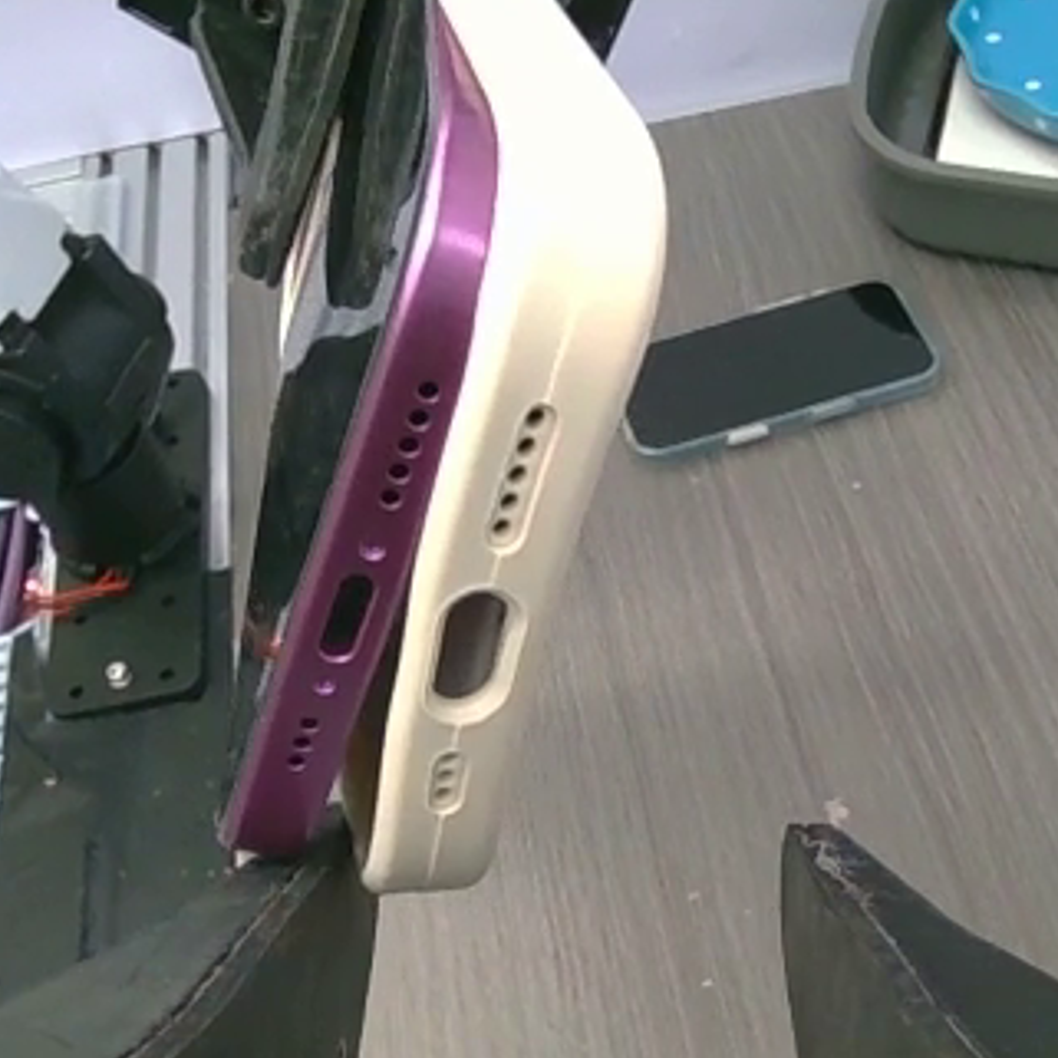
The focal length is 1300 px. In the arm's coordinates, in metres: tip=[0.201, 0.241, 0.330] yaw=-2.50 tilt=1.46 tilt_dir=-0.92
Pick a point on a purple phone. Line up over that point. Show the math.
Purple phone: at (357, 565)
Where the gripper would land: (577, 850)
Offset right in the picture: about -0.010 m
Offset up in the picture: about -0.008 m, after correcting for the viewing angle (in raw pixels, the point is above the landing spot)
Picture right, in the arm's axes = (cos(yaw), sin(yaw)) = (cos(-2.50), sin(-2.50)) = (-0.801, -0.598)
Picture up, in the arm's axes = (-sin(yaw), cos(yaw)) = (0.598, -0.801)
Move = offset right * picture right + offset up * picture up = -0.010 * (-0.801, -0.598) + (-0.008) * (0.598, -0.801) = (0.003, 0.012) m
Goal = tip + move = (0.201, 0.241) + (0.003, 0.012) = (0.204, 0.253) m
Distance to move = sqrt(0.003^2 + 0.012^2) = 0.012 m
Lined up before the move (within 0.02 m)? 0.012 < 0.02, so yes
